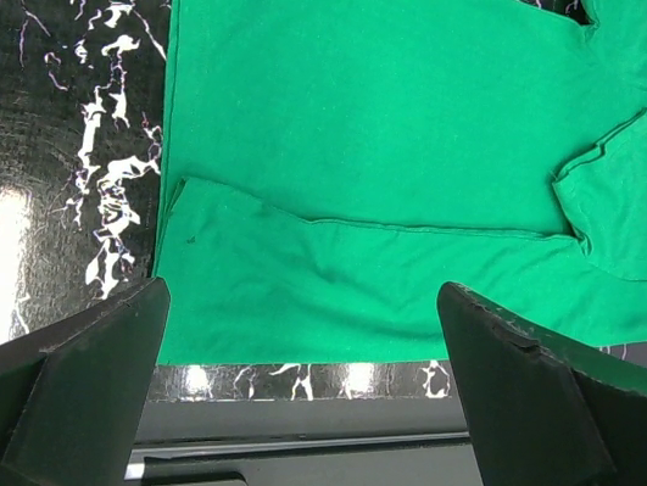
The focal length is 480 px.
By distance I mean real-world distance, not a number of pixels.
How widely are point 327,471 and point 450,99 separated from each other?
0.316 m

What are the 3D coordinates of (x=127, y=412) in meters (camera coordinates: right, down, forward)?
(-0.048, 0.041, 0.114)

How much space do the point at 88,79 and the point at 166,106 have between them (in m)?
0.048

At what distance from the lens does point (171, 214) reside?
30.6cm

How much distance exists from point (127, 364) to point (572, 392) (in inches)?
3.70

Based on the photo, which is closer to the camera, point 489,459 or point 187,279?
point 489,459

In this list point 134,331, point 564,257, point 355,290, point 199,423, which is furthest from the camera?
point 564,257

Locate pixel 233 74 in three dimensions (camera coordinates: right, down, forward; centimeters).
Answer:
(-6.1, -11.4, 31.7)

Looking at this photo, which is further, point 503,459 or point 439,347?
point 439,347

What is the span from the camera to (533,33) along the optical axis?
1.404 feet

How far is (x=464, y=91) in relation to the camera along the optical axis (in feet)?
1.310

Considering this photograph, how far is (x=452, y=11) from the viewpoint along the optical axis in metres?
0.389

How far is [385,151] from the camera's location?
0.372m

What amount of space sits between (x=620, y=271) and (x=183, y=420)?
447mm

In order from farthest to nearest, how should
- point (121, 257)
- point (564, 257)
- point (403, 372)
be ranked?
point (564, 257), point (403, 372), point (121, 257)

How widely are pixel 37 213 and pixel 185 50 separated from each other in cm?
13.8

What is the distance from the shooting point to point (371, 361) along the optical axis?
377mm

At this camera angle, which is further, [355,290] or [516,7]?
[516,7]

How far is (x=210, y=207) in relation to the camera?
31.8 centimetres

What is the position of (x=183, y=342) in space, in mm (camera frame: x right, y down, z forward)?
(-94, 67, 316)

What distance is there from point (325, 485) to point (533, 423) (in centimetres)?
32.5

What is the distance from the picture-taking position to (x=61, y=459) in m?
0.083

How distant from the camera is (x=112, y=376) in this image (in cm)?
10.5
